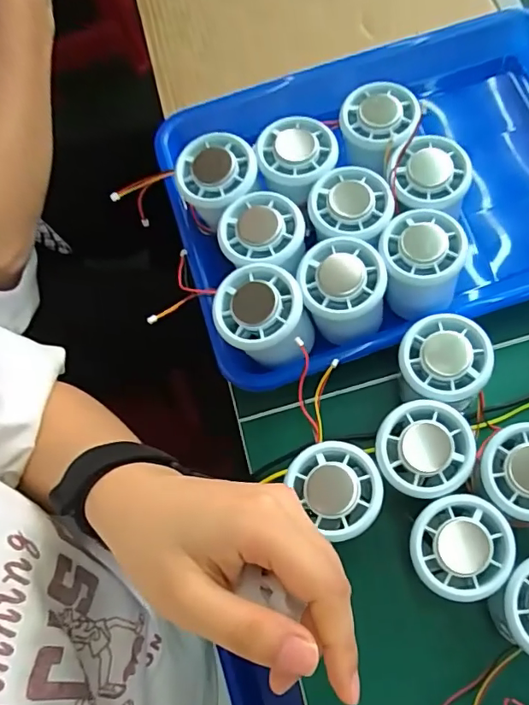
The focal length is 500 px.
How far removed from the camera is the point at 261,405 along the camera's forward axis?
0.37 m

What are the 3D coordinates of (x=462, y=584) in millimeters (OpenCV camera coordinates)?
(111, 130, 242)

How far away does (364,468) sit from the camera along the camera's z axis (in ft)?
0.92

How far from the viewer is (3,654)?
24.9 cm

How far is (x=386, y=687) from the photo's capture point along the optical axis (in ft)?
0.93

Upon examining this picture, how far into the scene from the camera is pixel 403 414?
11.16 inches

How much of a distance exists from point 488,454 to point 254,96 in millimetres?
342

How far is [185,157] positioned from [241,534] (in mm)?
285

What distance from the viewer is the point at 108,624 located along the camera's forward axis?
33.0 centimetres

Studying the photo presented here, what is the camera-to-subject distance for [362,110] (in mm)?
384

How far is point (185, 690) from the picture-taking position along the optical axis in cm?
36.9

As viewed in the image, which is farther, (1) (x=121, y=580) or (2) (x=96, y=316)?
(2) (x=96, y=316)

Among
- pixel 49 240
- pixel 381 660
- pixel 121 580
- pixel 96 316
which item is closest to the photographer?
pixel 381 660

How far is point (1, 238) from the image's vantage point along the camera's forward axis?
1.493ft

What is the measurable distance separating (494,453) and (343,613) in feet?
0.47

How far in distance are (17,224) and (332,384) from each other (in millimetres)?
274

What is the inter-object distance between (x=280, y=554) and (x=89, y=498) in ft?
0.36

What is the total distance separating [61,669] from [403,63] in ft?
1.60

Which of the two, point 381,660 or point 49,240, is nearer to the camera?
point 381,660

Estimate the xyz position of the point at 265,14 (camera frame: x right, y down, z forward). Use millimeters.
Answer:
(19, -334, 601)

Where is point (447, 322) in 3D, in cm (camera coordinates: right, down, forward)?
(11.9, -1.4, 30.4)

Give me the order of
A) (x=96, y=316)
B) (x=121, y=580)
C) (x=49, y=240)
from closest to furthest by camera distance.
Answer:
(x=121, y=580), (x=49, y=240), (x=96, y=316)

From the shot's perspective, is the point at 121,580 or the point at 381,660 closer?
the point at 381,660
